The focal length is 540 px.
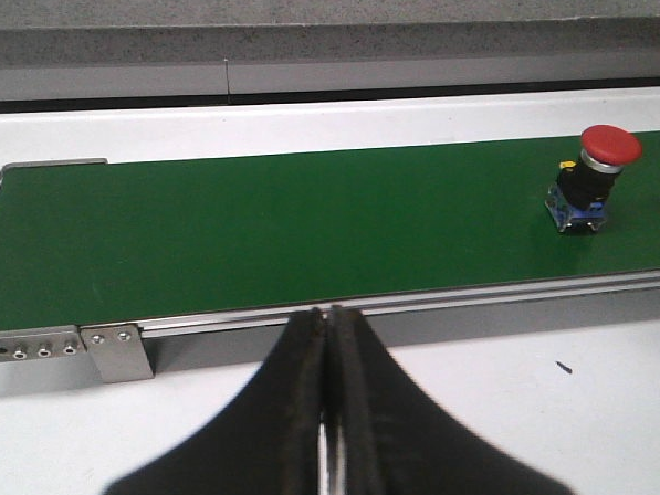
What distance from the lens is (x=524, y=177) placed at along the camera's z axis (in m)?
0.440

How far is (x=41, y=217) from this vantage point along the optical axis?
0.387 m

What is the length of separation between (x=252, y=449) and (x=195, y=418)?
0.327m

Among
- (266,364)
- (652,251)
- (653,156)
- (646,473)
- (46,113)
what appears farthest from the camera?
(46,113)

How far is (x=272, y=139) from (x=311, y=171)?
144 mm

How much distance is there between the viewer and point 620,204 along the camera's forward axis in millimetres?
423

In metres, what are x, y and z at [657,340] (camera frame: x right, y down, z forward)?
(0.253, 0.072, 0.430)

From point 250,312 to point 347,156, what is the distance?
0.168 meters

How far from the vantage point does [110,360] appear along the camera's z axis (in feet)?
1.178

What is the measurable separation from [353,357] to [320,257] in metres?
0.286

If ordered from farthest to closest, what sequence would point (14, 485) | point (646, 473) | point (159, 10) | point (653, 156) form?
1. point (159, 10)
2. point (653, 156)
3. point (646, 473)
4. point (14, 485)

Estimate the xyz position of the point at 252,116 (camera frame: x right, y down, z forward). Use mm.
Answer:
(-84, -142, 581)

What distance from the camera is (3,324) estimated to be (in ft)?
1.080

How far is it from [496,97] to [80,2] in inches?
18.01

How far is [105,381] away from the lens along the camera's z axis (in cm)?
37.7

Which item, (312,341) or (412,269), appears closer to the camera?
(312,341)

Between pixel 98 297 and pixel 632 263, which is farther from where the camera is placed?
pixel 632 263

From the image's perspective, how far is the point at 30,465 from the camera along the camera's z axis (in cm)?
34.3

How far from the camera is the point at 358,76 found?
23.30 inches

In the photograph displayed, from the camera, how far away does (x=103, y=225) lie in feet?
1.261

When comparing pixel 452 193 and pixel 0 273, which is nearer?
pixel 0 273

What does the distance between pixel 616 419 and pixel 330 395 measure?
1.178 feet

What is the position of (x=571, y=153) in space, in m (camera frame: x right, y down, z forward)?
(0.204, -0.080, 0.461)
